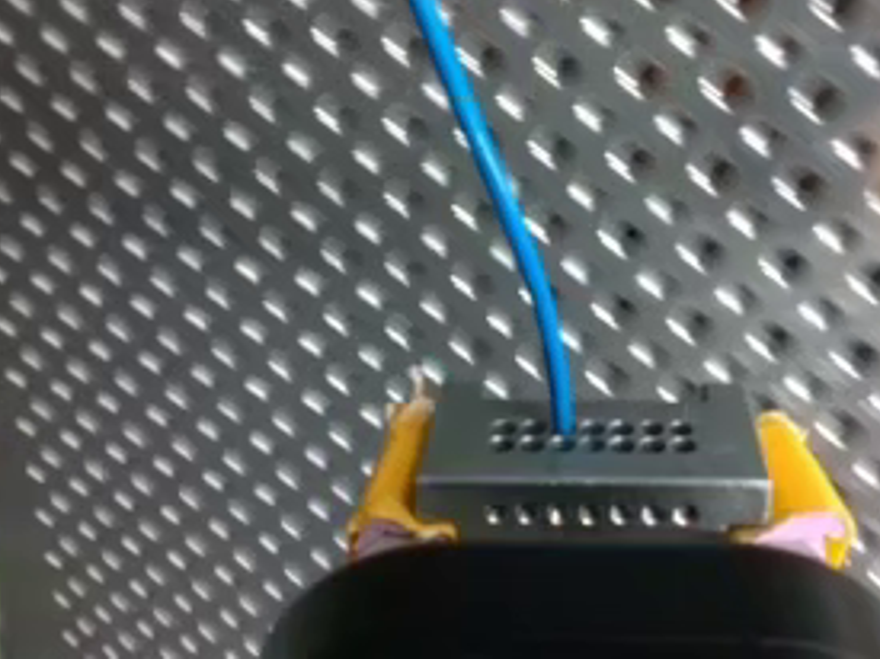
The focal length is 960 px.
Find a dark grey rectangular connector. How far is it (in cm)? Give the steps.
Position in the image: (657, 475)
Edges: (423, 460), (759, 460)
Size in the image = 759 - 423 = 336 px
Physical size ≈ 3.9 cm
Distance from the camera = focal length * physical size / size in the image = 960 * 3.9 / 336 = 11.1 cm
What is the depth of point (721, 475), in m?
0.111
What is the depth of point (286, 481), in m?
0.310
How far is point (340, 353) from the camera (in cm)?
28.1
